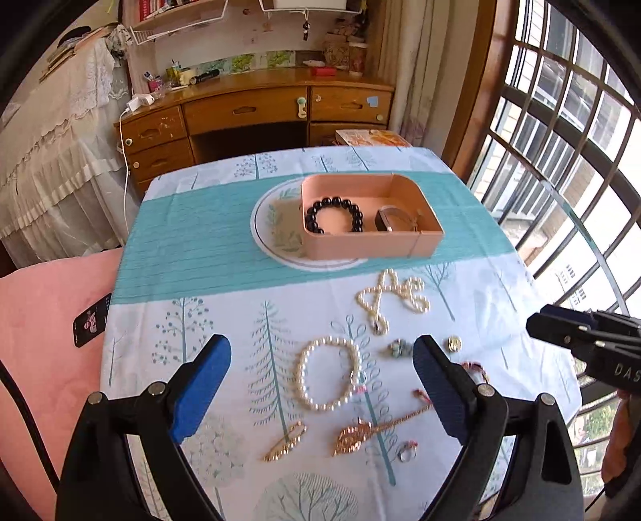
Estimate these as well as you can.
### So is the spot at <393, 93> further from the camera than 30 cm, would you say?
Yes

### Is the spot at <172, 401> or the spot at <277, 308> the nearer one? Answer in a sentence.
It looks like the spot at <172, 401> is nearer.

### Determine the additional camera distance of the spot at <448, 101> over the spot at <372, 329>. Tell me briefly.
40 cm behind.

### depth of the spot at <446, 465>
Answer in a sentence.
It's roughly 17 cm from the lens.

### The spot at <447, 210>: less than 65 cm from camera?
Yes

